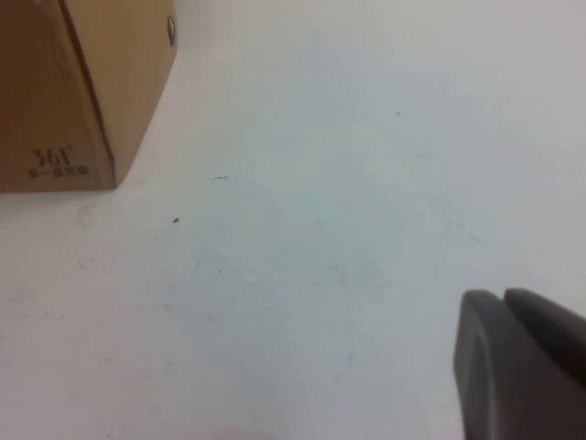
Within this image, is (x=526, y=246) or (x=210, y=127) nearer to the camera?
(x=526, y=246)

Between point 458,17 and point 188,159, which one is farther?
point 458,17

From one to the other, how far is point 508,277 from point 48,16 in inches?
10.22

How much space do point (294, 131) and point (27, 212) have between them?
18.3 cm

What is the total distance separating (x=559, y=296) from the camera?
0.874ft

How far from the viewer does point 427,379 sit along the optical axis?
9.39 inches

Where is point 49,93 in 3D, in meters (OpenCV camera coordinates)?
(-0.127, -0.072, 0.300)

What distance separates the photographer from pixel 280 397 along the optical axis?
0.778 ft

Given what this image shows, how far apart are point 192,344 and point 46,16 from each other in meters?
0.173

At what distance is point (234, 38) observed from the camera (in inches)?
20.29

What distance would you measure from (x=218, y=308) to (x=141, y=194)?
112mm

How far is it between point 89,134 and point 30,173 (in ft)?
0.169

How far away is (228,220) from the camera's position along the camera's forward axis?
0.325 m

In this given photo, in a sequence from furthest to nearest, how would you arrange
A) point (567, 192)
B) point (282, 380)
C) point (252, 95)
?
point (252, 95) > point (567, 192) > point (282, 380)

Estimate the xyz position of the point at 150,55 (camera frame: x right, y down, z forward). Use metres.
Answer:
(-0.100, -0.126, 0.410)

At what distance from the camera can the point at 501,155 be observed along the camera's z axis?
13.80 inches

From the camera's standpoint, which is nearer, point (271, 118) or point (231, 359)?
point (231, 359)

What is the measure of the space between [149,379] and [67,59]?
0.167 m

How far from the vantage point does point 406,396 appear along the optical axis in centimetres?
23.3

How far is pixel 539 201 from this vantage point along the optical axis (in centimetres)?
31.6

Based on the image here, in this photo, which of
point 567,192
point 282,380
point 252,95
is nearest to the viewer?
point 282,380

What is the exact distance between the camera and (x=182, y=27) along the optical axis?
1.786ft

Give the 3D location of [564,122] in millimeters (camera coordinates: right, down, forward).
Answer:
(186, -69, 371)
